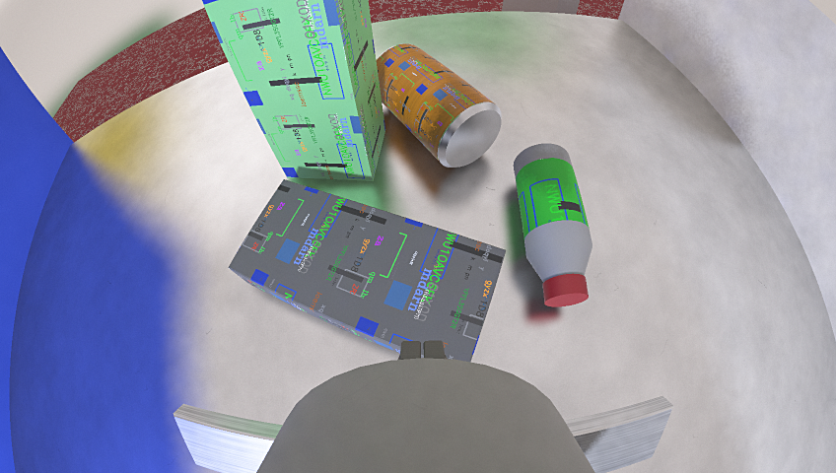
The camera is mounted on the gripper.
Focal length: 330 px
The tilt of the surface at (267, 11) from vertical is 0 deg.
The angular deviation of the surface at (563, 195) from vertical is 90 deg.
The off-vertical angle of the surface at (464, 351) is 90 deg.
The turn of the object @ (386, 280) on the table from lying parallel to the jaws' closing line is 22 deg.
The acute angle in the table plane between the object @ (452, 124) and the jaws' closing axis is 57 deg.
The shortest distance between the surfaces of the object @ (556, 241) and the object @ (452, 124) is 3.0 cm.
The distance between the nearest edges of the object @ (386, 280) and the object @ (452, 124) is 6.2 cm.
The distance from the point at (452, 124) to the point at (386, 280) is 11.9 cm.
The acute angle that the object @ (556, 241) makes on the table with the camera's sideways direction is 88 deg.
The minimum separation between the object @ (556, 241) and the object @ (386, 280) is 1.7 cm.
